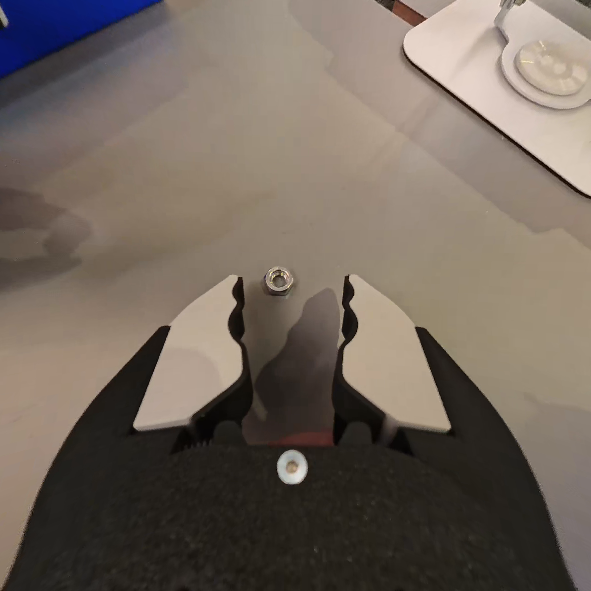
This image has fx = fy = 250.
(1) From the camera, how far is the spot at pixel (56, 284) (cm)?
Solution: 14.7
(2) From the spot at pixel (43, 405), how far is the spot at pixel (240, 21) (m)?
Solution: 0.325
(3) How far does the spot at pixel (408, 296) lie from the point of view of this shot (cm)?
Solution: 16.2
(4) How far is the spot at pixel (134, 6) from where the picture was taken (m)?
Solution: 0.207
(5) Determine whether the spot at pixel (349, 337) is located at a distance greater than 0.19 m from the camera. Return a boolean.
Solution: False
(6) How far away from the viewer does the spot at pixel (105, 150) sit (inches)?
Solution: 6.9
